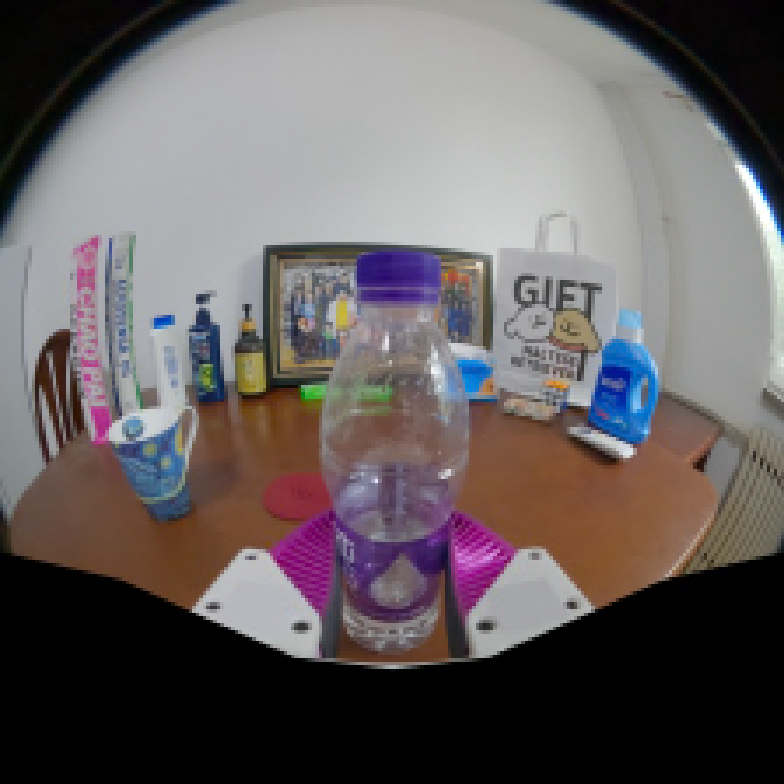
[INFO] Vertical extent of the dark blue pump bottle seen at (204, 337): 227 mm
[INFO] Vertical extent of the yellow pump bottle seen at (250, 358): 150 mm
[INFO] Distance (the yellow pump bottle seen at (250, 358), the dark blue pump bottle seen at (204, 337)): 112 mm
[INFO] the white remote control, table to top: 24 mm
